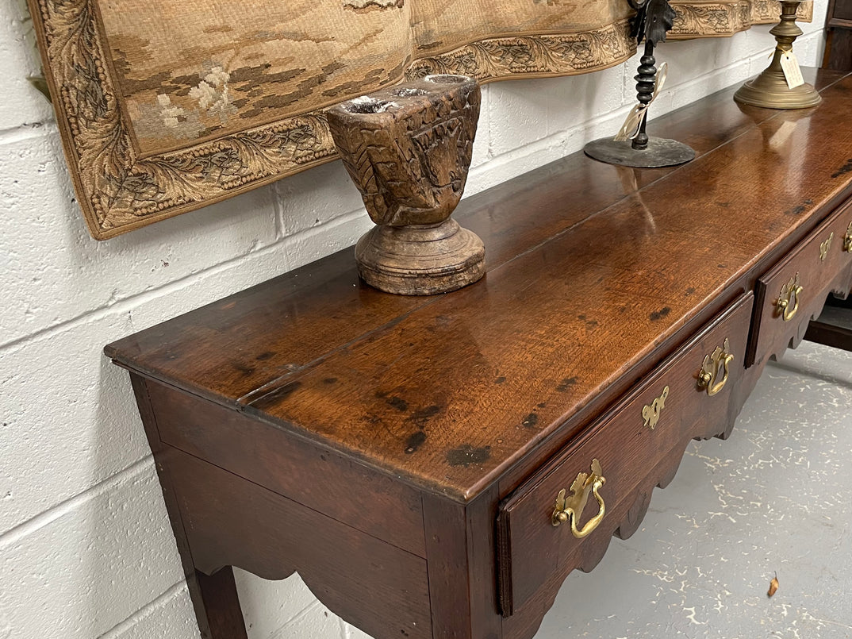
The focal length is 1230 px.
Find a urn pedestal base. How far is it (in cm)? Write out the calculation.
Location: (420, 258)
Endpoints: (355, 258), (485, 257)
Size in pixels = sqrt((485 - 355)^2 + (258 - 257)^2) = 130 px
Physical size: about 16.3 cm
Depth = focal length * physical size / size in pixels = 1230 * 16.3 / 130 = 154.2 cm
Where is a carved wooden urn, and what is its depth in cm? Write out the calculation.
Location: (414, 182)
Endpoints: (407, 83), (421, 292)
Size in pixels = sqrt((421 - 407)^2 + (292 - 83)^2) = 209 px
Physical size: about 24.7 cm
Depth = focal length * physical size / size in pixels = 1230 * 24.7 / 209 = 145.4 cm
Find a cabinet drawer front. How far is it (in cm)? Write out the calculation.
Location: (619, 462)
Endpoints: (500, 602), (750, 294)
Size in pixels = sqrt((750 - 500)^2 + (602 - 294)^2) = 397 px
Physical size: about 47.3 cm
Depth = focal length * physical size / size in pixels = 1230 * 47.3 / 397 = 146.5 cm
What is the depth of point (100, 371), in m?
1.43
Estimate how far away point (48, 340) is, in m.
1.37
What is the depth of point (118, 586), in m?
1.54
